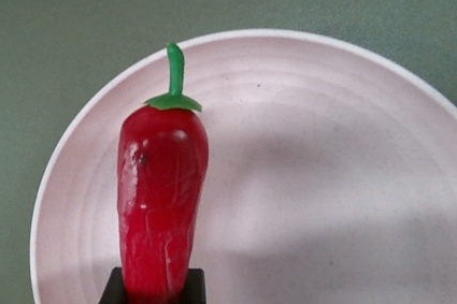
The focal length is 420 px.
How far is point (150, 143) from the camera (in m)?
0.12
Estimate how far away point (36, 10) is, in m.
0.21
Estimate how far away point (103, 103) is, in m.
0.17
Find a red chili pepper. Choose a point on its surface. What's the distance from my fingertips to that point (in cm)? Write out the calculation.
Where the fingertips would meet: at (156, 293), depth: about 16.4 cm
Red chili pepper: at (160, 194), depth: about 12.7 cm
Forward = object depth - fingertip depth = 12.7 - 16.4 = -3.7 cm
Right of the fingertips: about 0.4 cm
Down from the fingertips: about -4.4 cm
Distance = sqrt(forward^2 + right^2 + down^2) = sqrt((-3.7)^2 + 0.4^2 + (-4.4)^2) = 5.8 cm
